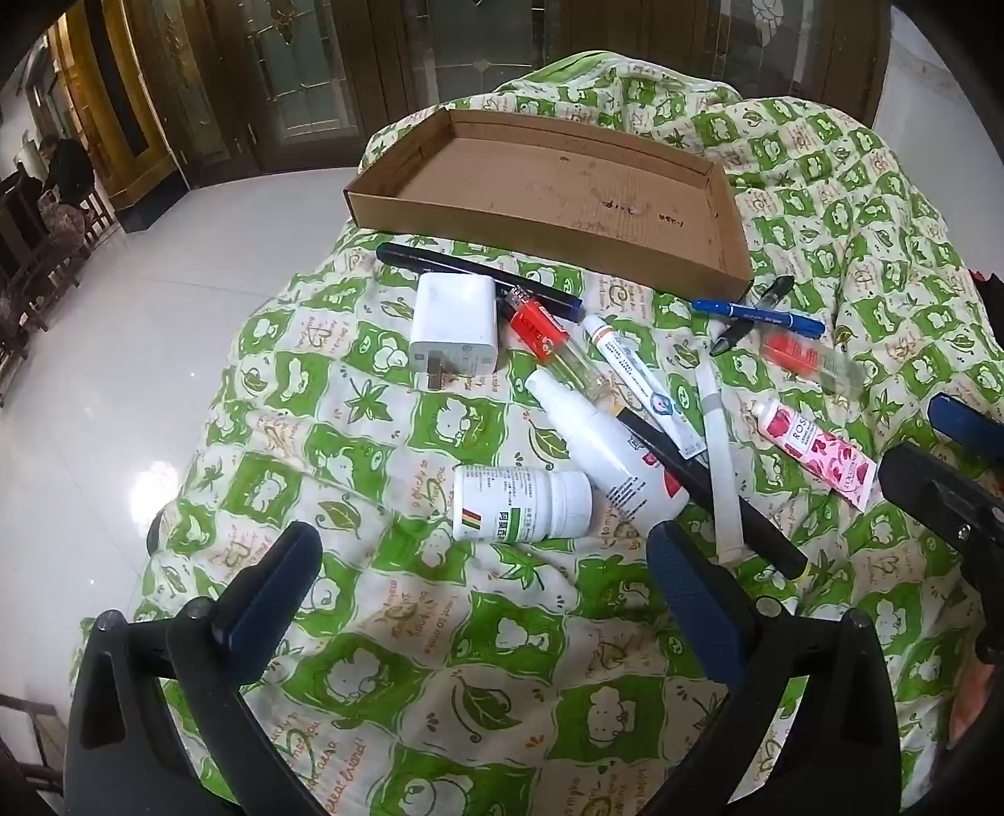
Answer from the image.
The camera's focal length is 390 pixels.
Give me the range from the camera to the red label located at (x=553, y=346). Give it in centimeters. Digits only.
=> 20.2
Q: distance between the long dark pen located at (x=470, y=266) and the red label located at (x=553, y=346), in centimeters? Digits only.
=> 8.0
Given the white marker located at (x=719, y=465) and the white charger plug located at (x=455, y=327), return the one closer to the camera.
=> white marker
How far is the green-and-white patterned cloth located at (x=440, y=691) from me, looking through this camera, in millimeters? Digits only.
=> 108
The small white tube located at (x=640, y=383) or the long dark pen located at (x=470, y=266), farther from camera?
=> long dark pen
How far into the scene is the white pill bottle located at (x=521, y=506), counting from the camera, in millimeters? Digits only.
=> 153
